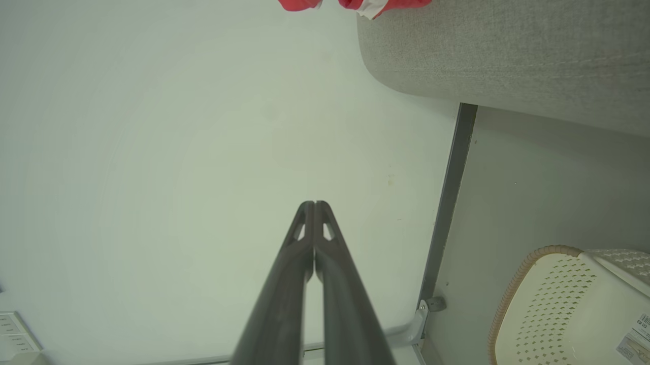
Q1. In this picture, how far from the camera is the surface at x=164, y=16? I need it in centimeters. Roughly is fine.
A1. 44 cm

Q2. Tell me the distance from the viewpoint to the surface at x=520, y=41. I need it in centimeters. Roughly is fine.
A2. 14 cm

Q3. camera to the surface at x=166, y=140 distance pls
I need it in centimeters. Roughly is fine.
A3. 53 cm

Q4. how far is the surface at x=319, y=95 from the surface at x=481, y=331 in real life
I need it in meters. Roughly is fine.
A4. 0.74 m

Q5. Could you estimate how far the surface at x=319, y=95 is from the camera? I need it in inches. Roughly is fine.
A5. 21 in

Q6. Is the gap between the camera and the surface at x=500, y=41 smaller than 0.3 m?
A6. yes

